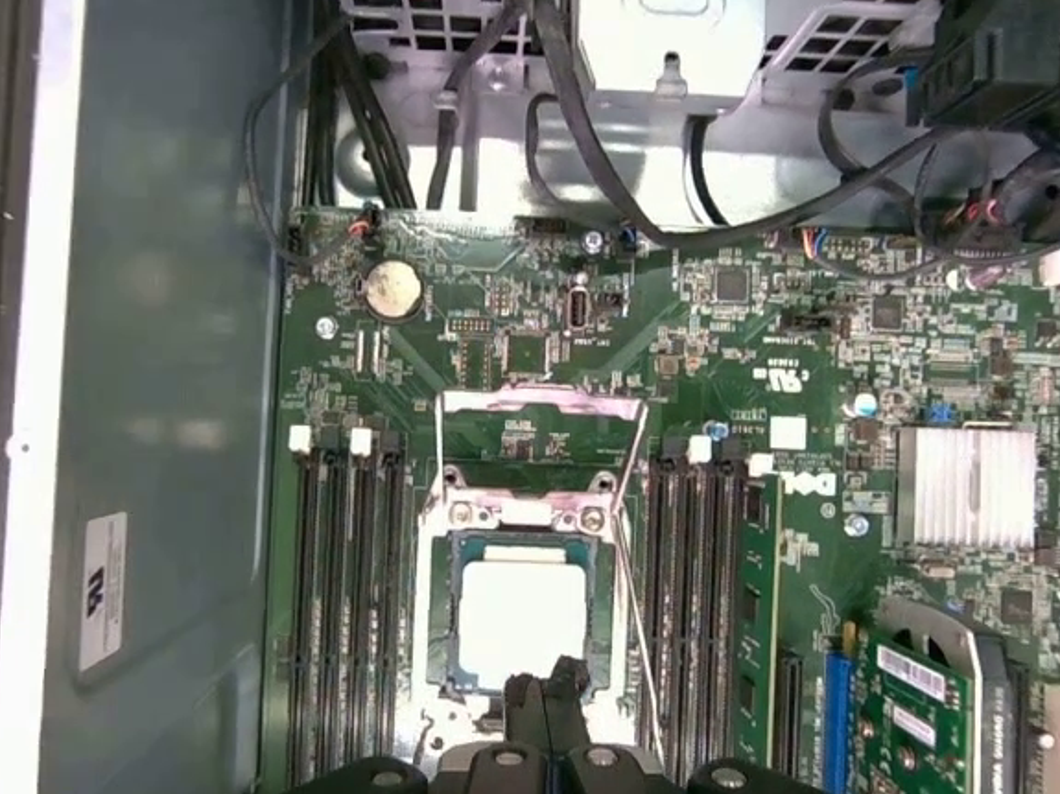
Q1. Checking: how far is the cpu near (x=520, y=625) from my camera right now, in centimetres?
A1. 25.4 centimetres

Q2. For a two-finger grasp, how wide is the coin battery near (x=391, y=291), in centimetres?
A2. 2.3 centimetres

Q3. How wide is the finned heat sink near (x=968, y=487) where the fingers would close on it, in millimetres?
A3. 48 millimetres

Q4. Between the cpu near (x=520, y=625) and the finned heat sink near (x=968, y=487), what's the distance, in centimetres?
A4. 16.7 centimetres

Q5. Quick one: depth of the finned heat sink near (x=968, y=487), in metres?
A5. 0.258 metres

